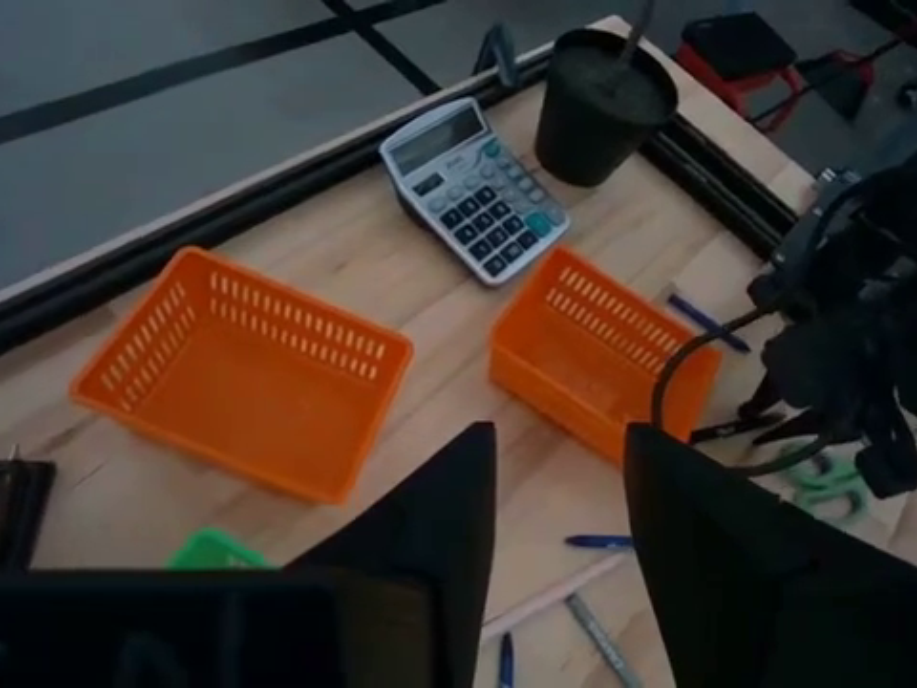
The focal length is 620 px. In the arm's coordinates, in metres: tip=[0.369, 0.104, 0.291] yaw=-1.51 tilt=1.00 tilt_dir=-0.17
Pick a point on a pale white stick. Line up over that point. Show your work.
Pale white stick: at (553, 595)
Going straight down, the gripper lands at: (352, 674)
Error right in the image ~ 0.119 m
Error up in the image ~ 0.050 m
Image right, in the arm's axes = (cos(yaw), sin(yaw)) = (cos(-1.51), sin(-1.51)) = (0.061, -0.998)
Image up, in the arm's axes = (-sin(yaw), cos(yaw)) = (0.998, 0.061)
Move = error right * image right + error up * image up = 0.119 * (0.061, -0.998) + 0.050 * (0.998, 0.061) = (0.057, -0.116) m
Goal = tip + move = (0.369, 0.104) + (0.057, -0.116) = (0.426, -0.012) m
Length of the move = sqrt(0.057**2 + (-0.116)**2) = 0.129 m
Already lined up (within 0.02 m)? 0.129 >= 0.02, so no
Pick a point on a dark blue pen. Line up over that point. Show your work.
Dark blue pen: at (581, 541)
Going straight down, the gripper lands at: (352, 674)
Error right in the image ~ 0.140 m
Error up in the image ~ 0.086 m
Image right, in the arm's axes = (cos(yaw), sin(yaw)) = (cos(-1.51), sin(-1.51)) = (0.061, -0.998)
Image up, in the arm's axes = (-sin(yaw), cos(yaw)) = (0.998, 0.061)
Move = error right * image right + error up * image up = 0.140 * (0.061, -0.998) + 0.086 * (0.998, 0.061) = (0.094, -0.134) m
Goal = tip + move = (0.369, 0.104) + (0.094, -0.134) = (0.463, -0.030) m
Length of the move = sqrt(0.094**2 + (-0.134)**2) = 0.164 m
Already lined up (within 0.02 m)? 0.164 >= 0.02, so no
